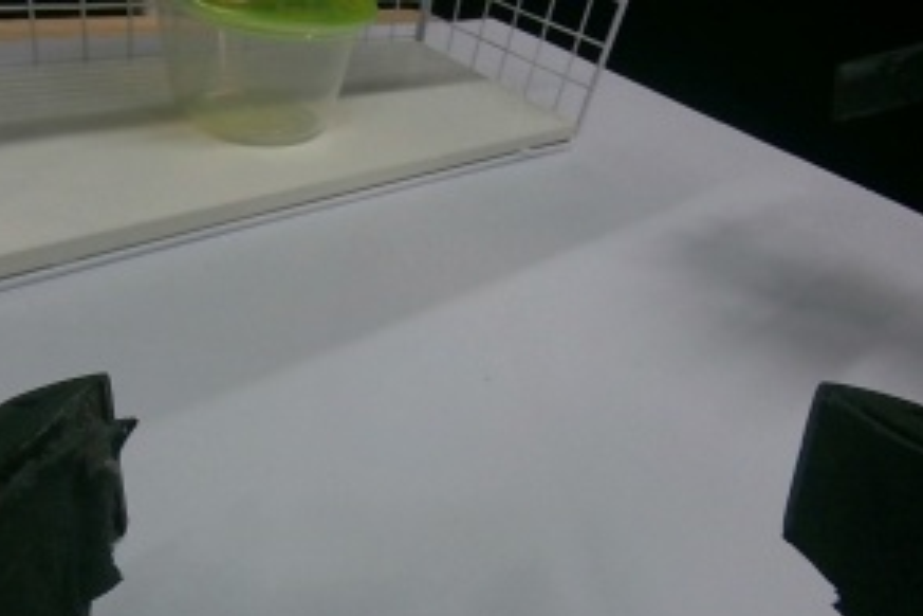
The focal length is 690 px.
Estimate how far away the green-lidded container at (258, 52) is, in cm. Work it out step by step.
Real size: about 8.1 cm
Edges: (169, 73), (344, 73)
Apparent size = 344 - 169 = 175 px
Depth = focal length * real size / apparent size = 690 * 8.1 / 175 = 31.9 cm
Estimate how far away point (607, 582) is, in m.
0.199
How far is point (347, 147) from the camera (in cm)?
35.3
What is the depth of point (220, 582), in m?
0.175
